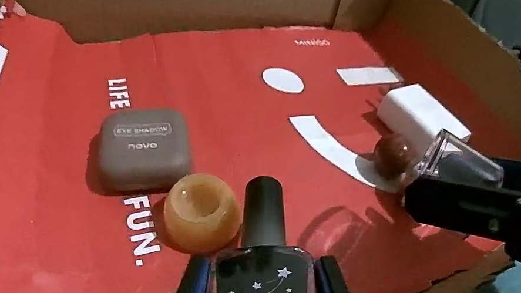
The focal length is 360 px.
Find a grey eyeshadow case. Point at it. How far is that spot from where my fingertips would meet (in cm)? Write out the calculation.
Where the fingertips would meet: at (259, 269), depth ≈ 13.1 cm
Grey eyeshadow case: at (140, 158), depth ≈ 17.0 cm
Forward = object depth − fingertip depth = 17.0 − 13.1 = 3.9 cm
Right of the fingertips ≈ -5.8 cm
Down from the fingertips ≈ -4.3 cm
Total distance = √(forward² + right² + down²) = √(3.9² + (-5.8)² + (-4.3)²) = 8.2 cm
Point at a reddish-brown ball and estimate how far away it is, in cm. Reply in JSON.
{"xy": [395, 157], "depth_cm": 20.3}
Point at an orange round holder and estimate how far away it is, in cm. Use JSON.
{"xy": [200, 214], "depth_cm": 16.0}
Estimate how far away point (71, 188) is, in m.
0.17
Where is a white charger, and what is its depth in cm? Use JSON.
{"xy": [422, 117], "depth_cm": 22.7}
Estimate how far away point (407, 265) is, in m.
0.18
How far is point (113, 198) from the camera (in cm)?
17.3
